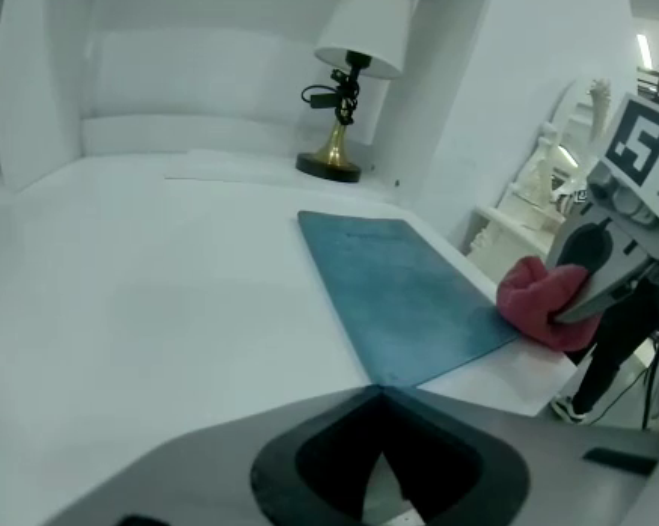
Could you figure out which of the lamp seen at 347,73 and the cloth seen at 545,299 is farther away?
lamp
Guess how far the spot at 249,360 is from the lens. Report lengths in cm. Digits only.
11
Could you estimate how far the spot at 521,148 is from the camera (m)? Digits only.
0.63
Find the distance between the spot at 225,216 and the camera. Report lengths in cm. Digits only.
23
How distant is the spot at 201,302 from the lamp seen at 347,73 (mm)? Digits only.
472
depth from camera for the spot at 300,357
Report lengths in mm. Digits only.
113
